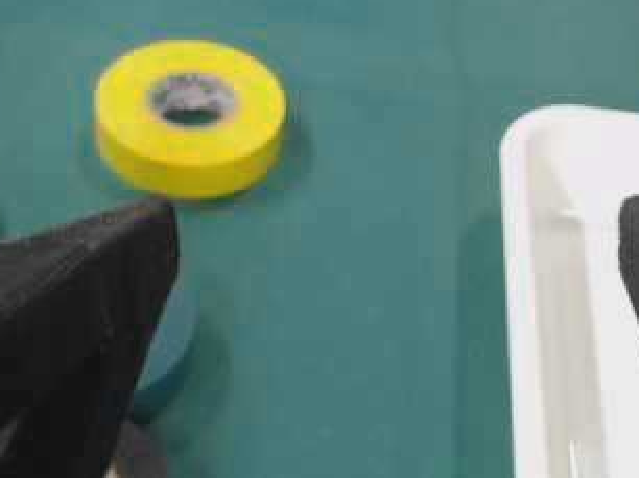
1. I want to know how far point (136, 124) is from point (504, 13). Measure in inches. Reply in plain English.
The vector from point (136, 124) to point (504, 13) has a length of 8 inches.
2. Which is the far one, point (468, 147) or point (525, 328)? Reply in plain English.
From the camera's viewpoint, the farther of point (468, 147) and point (525, 328) is point (468, 147).
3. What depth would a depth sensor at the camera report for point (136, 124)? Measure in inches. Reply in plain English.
From where the picture was taken, point (136, 124) is about 20 inches away.
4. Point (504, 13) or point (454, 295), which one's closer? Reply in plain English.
Comparing point (454, 295) with point (504, 13), the nearer to the camera is point (454, 295).
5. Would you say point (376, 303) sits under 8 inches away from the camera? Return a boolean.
False
